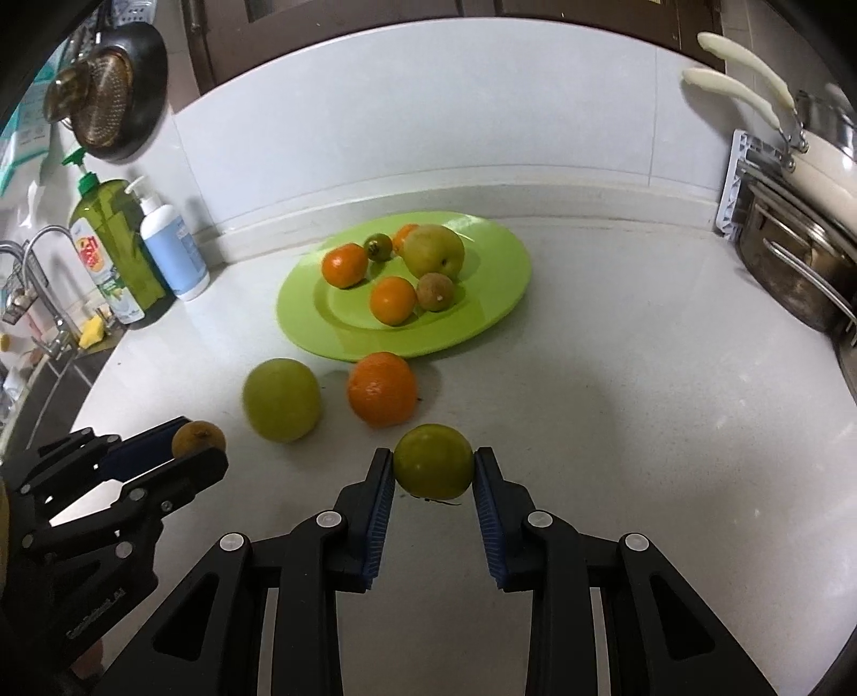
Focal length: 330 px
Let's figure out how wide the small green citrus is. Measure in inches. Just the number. 1.1
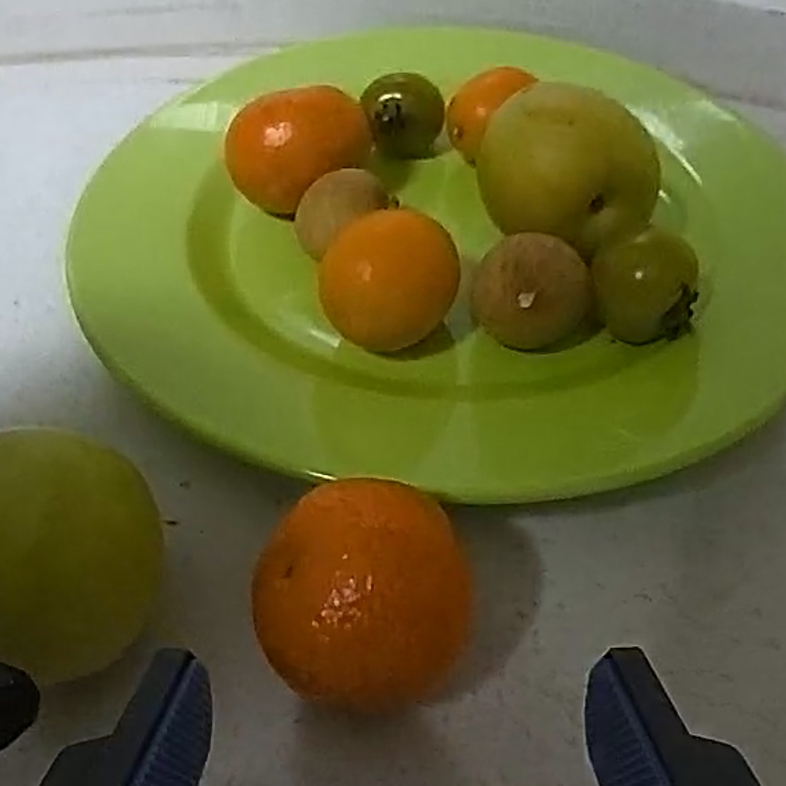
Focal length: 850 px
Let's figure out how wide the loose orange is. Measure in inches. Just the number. 1.5
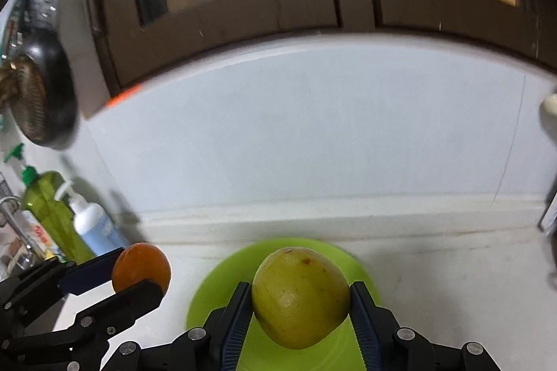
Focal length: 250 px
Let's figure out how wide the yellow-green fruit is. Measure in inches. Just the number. 1.8
